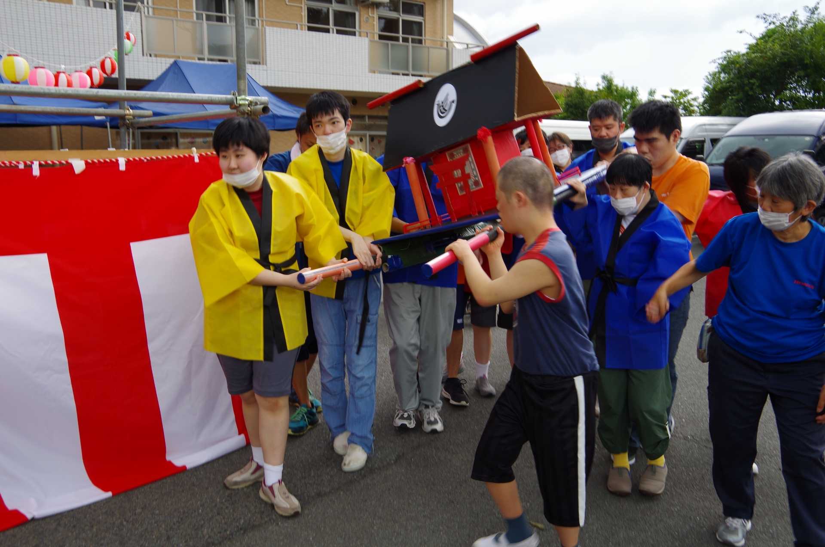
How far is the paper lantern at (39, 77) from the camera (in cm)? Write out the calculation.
Endpoints: (27, 79), (54, 79)
True span ≈ 36.7 cm
Span in pixels = 54 − 27 = 27 px
Focal length ≈ 630 px
Depth = focal length × true span / span in pixels = 630 × 36.7 / 27 = 856.3 cm
